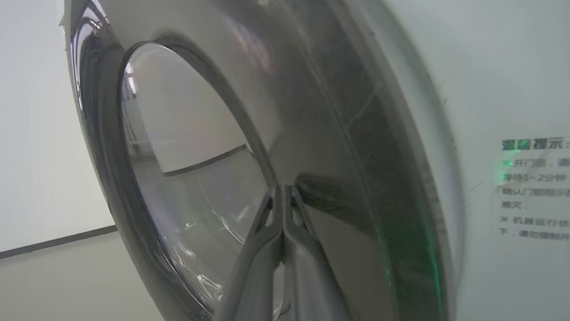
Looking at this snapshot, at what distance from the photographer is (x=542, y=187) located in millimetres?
76

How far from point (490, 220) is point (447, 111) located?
0.137ft

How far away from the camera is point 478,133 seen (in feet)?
0.28

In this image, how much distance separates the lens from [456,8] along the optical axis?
0.07 m

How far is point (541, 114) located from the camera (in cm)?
7.3

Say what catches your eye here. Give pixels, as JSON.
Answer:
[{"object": "washing machine door", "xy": [346, 173]}]

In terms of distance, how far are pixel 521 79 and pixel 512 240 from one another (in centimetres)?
5.4

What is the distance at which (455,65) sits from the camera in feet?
0.27

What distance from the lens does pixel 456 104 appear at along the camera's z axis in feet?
0.28

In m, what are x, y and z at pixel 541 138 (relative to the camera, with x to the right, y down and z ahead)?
(0.075, -0.006, 0.074)

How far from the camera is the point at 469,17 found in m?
0.07

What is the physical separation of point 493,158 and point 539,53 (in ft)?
0.11

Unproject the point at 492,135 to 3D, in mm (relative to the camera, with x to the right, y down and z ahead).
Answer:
(66, -8, 82)

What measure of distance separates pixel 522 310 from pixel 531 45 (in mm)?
93

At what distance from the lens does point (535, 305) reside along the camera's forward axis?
9.1cm
